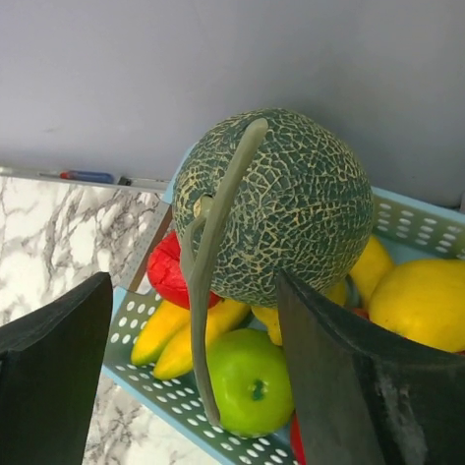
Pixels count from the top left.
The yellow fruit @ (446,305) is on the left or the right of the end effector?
right
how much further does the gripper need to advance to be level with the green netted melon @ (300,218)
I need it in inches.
1.6
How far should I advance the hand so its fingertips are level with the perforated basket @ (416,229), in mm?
95
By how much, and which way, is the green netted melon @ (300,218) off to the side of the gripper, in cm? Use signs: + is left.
-4.9
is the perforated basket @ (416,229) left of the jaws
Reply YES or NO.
NO
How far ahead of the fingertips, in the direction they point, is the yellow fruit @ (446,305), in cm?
2.6
